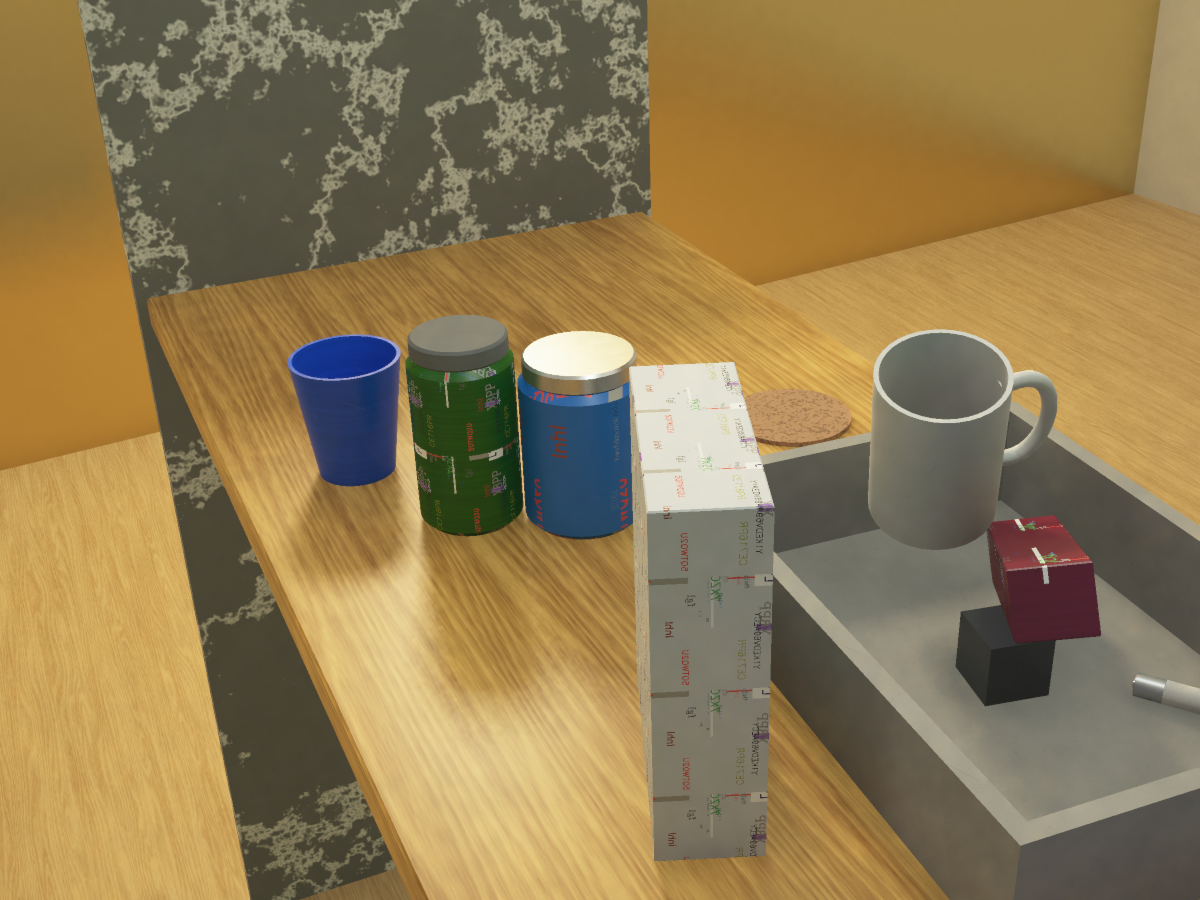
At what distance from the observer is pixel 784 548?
1.018 metres

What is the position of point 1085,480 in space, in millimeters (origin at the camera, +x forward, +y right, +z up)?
(971, 320, -20)

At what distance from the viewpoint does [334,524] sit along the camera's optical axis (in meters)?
1.078

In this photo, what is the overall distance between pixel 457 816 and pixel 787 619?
21.8 centimetres

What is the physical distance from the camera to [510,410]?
3.373 feet

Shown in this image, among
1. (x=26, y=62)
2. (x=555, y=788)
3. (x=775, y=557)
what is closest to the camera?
(x=555, y=788)

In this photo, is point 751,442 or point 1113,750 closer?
point 751,442

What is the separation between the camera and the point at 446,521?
1048 millimetres

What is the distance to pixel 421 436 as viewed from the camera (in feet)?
3.369

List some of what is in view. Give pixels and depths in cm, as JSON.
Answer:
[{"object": "jar", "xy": [464, 424], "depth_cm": 100.9}, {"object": "box", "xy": [701, 609], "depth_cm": 68.9}]

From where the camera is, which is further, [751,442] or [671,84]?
[671,84]

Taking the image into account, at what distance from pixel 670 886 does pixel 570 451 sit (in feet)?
1.140

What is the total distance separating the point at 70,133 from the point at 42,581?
33.57 inches

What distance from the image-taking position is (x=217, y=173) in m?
1.470

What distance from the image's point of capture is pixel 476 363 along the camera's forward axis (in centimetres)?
99.4

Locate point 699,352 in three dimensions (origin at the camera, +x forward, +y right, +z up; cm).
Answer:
(132.9, 9.0, 8.8)

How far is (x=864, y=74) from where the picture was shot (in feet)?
11.960

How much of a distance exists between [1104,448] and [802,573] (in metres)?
2.104
